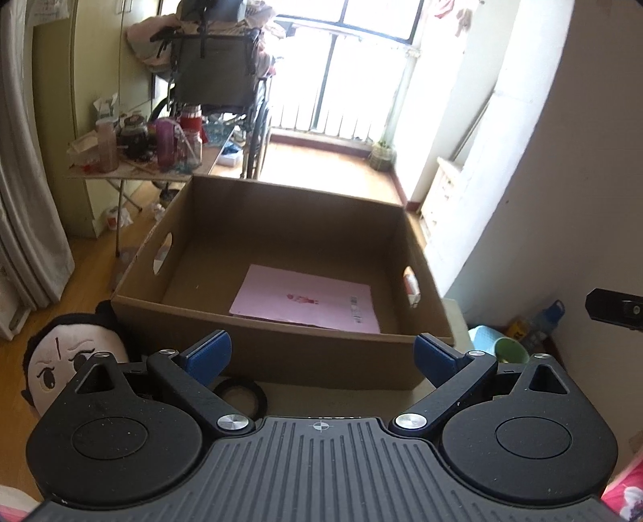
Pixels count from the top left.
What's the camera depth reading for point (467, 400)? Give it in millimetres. 71
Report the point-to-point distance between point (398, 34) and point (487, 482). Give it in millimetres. 2382
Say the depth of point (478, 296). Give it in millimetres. 982
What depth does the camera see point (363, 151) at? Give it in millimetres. 2179
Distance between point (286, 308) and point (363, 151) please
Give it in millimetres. 2039
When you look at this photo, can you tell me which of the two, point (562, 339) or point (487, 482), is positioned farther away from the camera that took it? point (562, 339)
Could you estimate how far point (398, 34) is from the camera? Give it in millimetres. 1641
